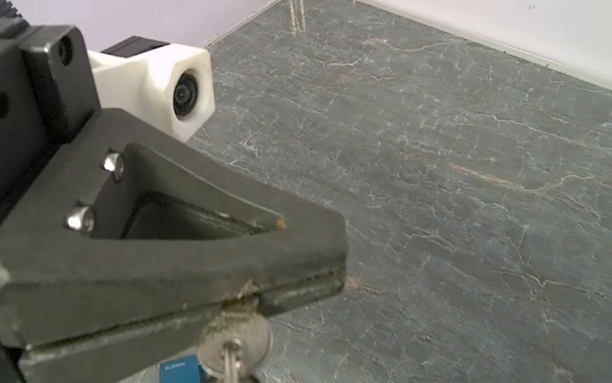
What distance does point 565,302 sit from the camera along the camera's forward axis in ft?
1.353

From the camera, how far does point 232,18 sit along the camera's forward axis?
0.754 metres

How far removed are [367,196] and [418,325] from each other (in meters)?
0.132

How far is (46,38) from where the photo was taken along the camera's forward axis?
0.344ft

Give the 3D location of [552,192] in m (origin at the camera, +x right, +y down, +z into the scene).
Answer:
(0.227, -0.002, 0.477)

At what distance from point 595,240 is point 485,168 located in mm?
106

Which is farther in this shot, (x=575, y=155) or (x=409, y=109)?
(x=409, y=109)

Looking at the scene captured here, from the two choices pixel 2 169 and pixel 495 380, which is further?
pixel 495 380

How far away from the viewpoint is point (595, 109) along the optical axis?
1.764ft

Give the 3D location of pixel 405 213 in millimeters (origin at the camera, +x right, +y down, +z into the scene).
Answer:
(94, 18, 473)

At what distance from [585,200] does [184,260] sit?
464 mm

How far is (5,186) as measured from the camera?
0.098 m

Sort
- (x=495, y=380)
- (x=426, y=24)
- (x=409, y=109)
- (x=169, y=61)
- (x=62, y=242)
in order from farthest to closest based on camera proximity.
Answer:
1. (x=426, y=24)
2. (x=409, y=109)
3. (x=495, y=380)
4. (x=169, y=61)
5. (x=62, y=242)

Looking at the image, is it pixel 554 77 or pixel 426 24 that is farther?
pixel 426 24

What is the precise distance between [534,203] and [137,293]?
1.480ft

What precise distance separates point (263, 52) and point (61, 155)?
588 mm

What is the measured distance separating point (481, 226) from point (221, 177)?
15.06 inches

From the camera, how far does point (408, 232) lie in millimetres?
459

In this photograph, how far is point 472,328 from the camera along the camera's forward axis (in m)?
0.402

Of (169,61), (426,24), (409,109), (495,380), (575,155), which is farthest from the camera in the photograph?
(426,24)

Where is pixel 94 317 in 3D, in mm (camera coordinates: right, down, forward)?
(-46, 25, 92)

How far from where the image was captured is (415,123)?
0.547m

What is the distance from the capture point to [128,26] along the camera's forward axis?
615 mm
